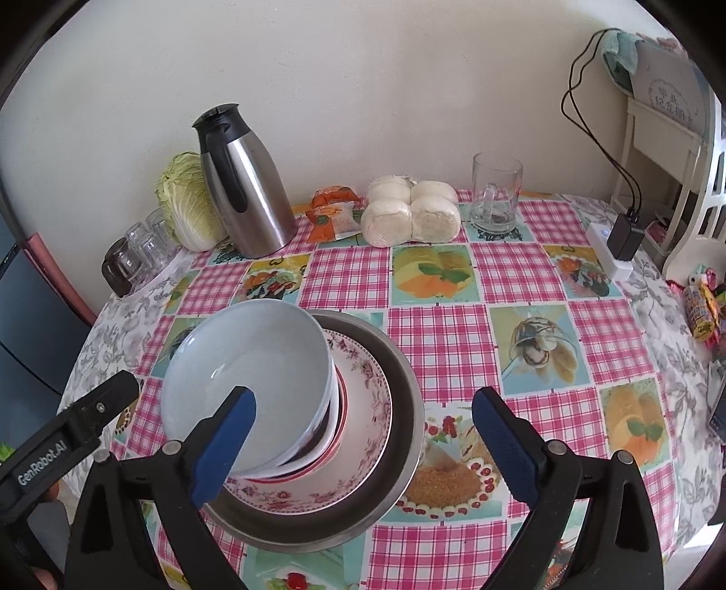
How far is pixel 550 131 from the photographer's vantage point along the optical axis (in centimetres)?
39.1

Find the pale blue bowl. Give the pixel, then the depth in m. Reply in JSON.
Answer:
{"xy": [247, 368], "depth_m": 0.175}

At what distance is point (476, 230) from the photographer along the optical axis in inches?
16.60

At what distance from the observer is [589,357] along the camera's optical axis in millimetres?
248

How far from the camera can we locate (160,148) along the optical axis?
46.1 centimetres

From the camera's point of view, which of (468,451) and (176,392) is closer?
(176,392)

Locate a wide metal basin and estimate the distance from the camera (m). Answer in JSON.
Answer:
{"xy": [404, 436], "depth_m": 0.195}

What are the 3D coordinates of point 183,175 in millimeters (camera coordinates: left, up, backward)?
(319, 244, -377)

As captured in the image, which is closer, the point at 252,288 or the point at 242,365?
the point at 242,365

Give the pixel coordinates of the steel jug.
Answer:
[247, 191]

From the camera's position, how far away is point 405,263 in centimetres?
38.8

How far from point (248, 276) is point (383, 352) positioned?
0.305 metres

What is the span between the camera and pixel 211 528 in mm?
196

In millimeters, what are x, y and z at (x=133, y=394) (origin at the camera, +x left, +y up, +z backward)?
(133, -48, -116)

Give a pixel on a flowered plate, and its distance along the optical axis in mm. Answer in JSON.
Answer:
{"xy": [363, 409], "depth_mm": 239}

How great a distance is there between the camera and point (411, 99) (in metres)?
0.404

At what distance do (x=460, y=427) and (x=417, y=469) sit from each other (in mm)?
59

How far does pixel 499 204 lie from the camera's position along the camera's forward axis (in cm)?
36.0

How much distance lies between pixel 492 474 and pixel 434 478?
56mm

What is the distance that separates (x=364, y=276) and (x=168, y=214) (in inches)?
15.59

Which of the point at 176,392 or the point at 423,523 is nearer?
the point at 176,392
